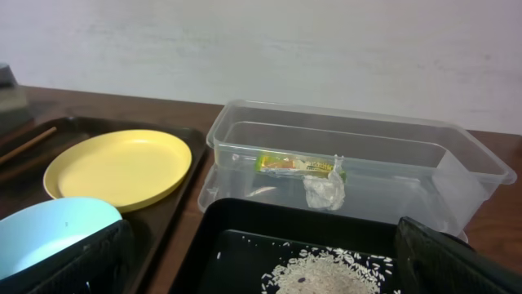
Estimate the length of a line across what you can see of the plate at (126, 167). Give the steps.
Actual size ≈ 17.7 cm
Edge pixels: (46, 171), (187, 171)
Size in the image = 187 - 46 = 141 px
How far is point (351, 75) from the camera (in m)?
0.546
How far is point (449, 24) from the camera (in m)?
0.480
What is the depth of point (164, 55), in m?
0.570
